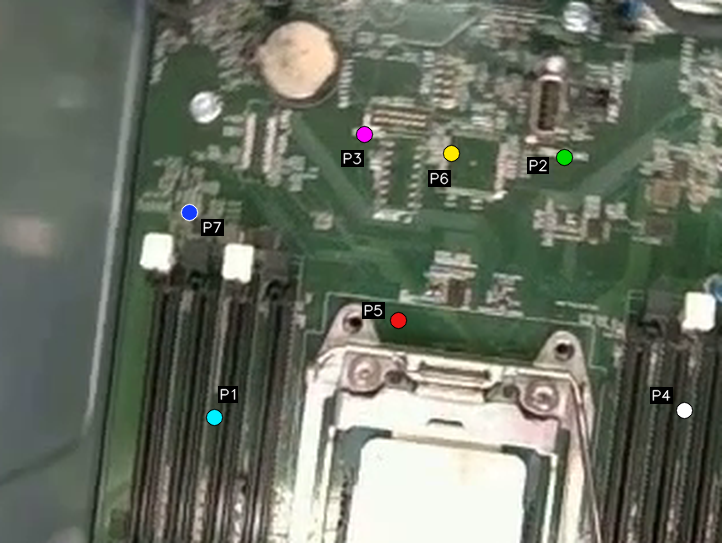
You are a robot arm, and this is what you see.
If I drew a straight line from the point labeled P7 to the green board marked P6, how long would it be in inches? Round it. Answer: 3 in.
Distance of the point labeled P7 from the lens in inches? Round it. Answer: 10 in.
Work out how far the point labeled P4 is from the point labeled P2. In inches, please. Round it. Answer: 3 in.
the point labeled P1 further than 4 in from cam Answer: Yes.
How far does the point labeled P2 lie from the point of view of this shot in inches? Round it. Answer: 9 in.
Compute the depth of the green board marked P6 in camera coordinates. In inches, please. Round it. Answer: 9 in.
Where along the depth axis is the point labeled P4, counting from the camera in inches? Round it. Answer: 9 in.
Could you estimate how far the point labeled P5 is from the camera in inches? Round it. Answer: 10 in.
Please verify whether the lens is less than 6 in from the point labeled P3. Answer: No.
